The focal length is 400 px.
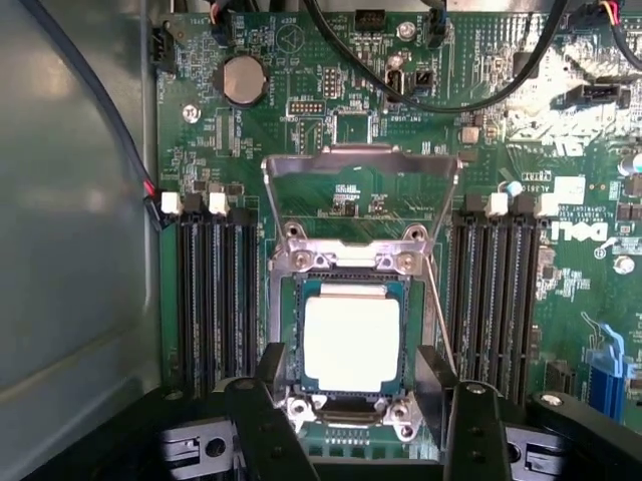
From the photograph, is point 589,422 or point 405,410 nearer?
point 589,422

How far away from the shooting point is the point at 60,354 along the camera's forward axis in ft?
0.413

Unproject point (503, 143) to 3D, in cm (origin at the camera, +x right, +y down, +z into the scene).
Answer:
(8.0, -4.5, 17.3)

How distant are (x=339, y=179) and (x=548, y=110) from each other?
0.314ft

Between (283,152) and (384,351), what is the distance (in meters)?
0.101

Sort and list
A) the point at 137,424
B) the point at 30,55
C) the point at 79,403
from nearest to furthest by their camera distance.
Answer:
the point at 137,424 → the point at 30,55 → the point at 79,403

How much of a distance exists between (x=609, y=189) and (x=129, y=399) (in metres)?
0.231

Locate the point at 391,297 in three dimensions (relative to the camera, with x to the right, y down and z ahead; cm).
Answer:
(3.2, 2.3, 17.7)

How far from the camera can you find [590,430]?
0.083 meters

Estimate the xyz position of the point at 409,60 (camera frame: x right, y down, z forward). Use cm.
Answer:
(3.9, -8.1, 17.1)

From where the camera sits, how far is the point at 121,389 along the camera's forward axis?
0.164m

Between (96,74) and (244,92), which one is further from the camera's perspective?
(244,92)

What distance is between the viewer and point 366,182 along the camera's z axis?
17.8cm

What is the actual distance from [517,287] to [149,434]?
15.7 centimetres

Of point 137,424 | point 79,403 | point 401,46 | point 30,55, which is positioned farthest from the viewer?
point 401,46

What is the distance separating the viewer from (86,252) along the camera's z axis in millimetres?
138

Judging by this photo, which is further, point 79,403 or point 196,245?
point 196,245

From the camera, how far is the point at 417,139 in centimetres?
17.5

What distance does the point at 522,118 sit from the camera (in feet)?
0.562

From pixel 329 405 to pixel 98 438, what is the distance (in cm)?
12.2

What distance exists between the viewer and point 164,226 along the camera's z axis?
0.177m

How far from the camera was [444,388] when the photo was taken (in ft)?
0.351

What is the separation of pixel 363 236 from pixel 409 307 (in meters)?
0.038
